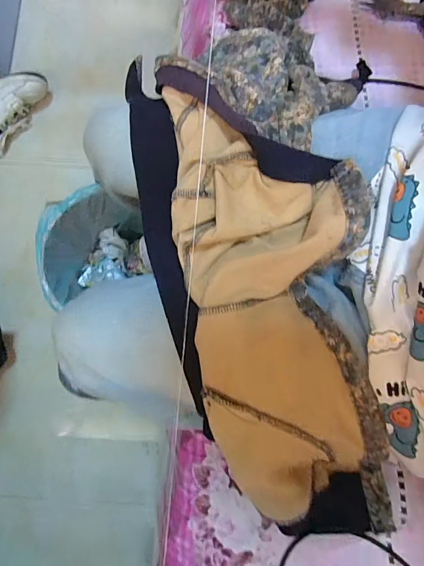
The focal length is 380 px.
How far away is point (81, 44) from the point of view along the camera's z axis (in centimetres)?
97.2

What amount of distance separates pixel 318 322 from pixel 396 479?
0.740 feet

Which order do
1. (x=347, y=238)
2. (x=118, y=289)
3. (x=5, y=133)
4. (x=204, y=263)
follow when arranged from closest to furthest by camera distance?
(x=347, y=238) < (x=204, y=263) < (x=118, y=289) < (x=5, y=133)

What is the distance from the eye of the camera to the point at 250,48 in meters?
0.416

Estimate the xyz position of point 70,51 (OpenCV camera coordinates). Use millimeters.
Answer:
(-405, -658, 962)

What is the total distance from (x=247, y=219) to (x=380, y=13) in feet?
1.410

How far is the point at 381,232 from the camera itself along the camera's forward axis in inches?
14.40

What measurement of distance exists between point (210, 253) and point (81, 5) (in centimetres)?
101.7

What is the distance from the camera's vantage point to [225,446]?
40.0cm

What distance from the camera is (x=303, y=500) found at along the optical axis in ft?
1.411

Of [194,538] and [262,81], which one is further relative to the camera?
[194,538]

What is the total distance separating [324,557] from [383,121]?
0.484m

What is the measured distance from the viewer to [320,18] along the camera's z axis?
1.684ft

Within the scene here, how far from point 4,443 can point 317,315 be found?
2.813 feet

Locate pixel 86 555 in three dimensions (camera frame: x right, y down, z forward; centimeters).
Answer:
(-27.4, 57.0, 87.5)

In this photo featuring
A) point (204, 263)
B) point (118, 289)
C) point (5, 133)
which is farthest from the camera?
point (5, 133)

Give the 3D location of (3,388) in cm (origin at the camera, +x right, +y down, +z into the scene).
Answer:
(-51.5, 25.2, 93.5)

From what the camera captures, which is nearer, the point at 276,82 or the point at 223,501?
the point at 276,82

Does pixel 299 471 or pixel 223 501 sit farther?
pixel 223 501

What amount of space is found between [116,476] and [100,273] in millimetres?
485

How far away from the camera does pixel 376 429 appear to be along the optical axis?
0.382 metres

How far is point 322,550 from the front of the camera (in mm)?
473

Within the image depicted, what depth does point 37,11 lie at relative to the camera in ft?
2.969
